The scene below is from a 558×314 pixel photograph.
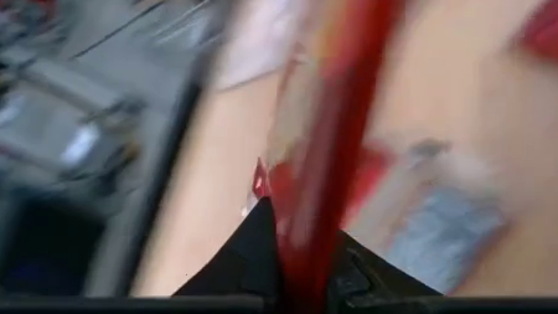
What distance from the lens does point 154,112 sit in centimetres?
257.6

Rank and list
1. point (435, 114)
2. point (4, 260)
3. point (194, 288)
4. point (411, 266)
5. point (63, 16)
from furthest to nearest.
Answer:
point (63, 16)
point (4, 260)
point (435, 114)
point (411, 266)
point (194, 288)

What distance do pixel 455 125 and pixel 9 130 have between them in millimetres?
3113

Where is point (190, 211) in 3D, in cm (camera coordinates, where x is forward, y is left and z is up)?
(38.7, 8.7, -5.3)

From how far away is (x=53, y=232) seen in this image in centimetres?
207.6

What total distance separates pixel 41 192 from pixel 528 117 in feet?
7.654

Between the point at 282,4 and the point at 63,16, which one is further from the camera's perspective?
the point at 63,16

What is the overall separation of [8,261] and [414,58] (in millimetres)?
2252

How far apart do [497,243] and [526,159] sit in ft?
0.151

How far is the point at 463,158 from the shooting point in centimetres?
23.1

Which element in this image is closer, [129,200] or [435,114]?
[435,114]

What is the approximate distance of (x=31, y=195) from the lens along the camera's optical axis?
2018mm

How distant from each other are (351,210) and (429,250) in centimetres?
5.3

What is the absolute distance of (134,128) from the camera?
8.696ft

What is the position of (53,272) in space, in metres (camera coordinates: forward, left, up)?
(2.056, 1.197, -0.613)

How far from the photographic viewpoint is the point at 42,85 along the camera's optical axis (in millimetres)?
2733

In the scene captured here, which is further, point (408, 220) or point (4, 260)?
point (4, 260)

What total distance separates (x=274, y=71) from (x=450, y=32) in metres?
0.167

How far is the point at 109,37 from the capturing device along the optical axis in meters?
3.976

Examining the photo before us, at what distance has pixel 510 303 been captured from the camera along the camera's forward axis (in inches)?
1.45

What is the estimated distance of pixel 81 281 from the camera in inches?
84.60

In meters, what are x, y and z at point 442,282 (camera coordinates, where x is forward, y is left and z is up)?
(0.204, -0.079, -0.061)

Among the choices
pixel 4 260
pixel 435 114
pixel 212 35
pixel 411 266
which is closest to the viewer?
pixel 411 266
